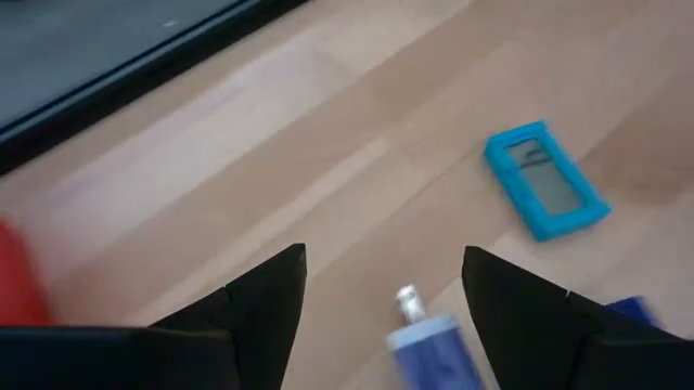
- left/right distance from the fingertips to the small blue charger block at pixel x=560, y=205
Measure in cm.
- 9.7 cm right.
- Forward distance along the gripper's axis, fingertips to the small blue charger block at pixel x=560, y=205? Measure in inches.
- 2.8 in.
